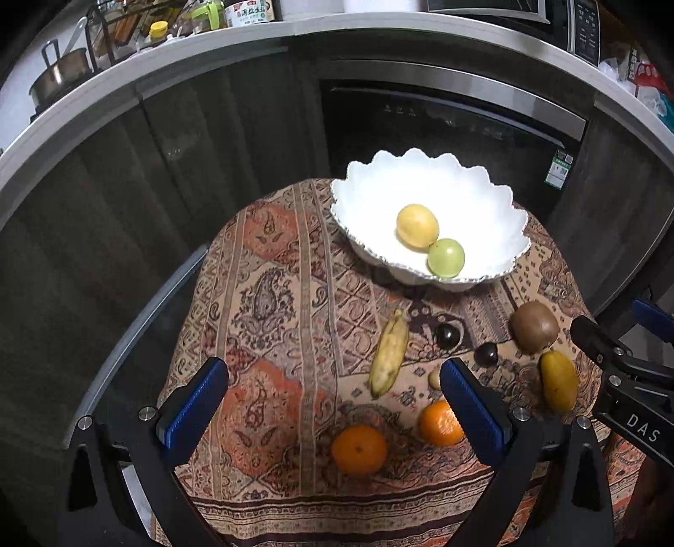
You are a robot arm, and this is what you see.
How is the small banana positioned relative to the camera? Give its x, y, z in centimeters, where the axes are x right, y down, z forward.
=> (5.5, 6.9, 24.3)
